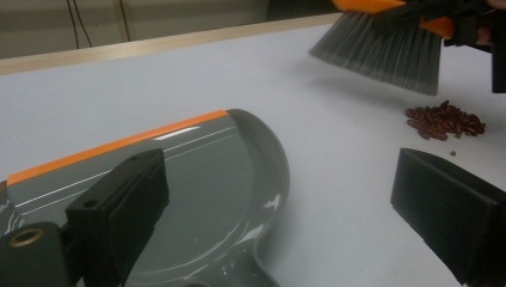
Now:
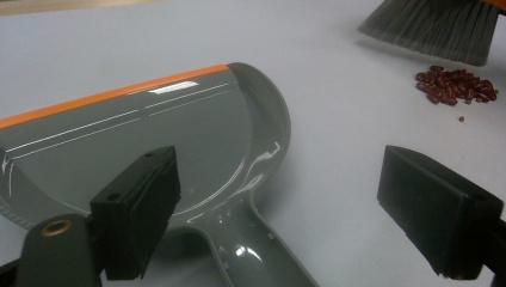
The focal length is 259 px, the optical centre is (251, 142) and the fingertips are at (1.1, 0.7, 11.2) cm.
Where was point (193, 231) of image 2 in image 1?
[197, 284]
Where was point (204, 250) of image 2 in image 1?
out of view
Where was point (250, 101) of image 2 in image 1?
[249, 144]
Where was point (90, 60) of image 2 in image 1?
[97, 111]
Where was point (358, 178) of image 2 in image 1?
[360, 218]
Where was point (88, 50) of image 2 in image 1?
[96, 101]
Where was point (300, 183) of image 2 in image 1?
[301, 229]
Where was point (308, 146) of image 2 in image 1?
[307, 190]
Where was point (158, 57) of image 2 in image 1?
[161, 105]
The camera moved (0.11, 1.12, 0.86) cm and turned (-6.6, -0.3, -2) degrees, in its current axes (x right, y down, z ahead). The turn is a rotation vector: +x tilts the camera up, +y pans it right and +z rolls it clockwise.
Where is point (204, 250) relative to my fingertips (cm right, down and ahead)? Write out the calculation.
In image 1: out of view, so can't triangulate
Depth by eye ≈ 13.3 cm
Right of the camera = (x - centre x) · depth / focal length = (204 - 251) · 13.3 / 259 = -2.4 cm
Down from the camera = (y - centre y) · depth / focal length = (250 - 142) · 13.3 / 259 = 5.5 cm
Offset = (right, down, depth) - fingertips = (-2.4, 5.5, 13.3) - (1.1, 0.7, 11.2) = (-3.5, 4.8, 2.1) cm
Between the fingers? no
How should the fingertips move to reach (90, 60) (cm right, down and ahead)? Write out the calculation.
In image 1: (97, 111)
Lens distortion: small
Without the rotation = (97, 111) rotated by (6.6, 0.3, 2) degrees = (97, 75)
Shift in y = 75 - 60 = 15 px
Pixels from centre = 75 - 142 = -67 px
Depth = (focal length · move down - pixels from centre · move ahead) / shift = (259 · 1.12 - (-67) · 0.86) / 15 = (290.08 - (-57.62)) / 15 = 347.7 / 15 = 23.2 cm
Right of the camera ≈ -14.6 cm
Down from the camera ≈ -7.5 cm
Offset = (right, down, depth) - fingertips = (-14.6, -7.5, 23.2) - (1.1, 0.7, 11.2) = (-15.7, -8.2, 12.0) cm
Between the fingers? no
